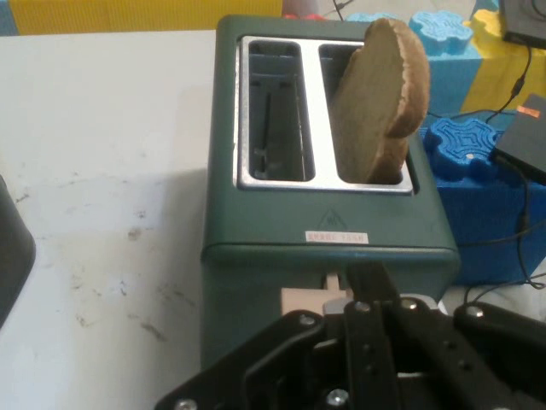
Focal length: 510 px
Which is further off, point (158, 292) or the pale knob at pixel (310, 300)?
point (158, 292)
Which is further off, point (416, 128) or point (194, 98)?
point (194, 98)
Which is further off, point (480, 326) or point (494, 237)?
point (494, 237)
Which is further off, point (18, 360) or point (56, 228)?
point (56, 228)
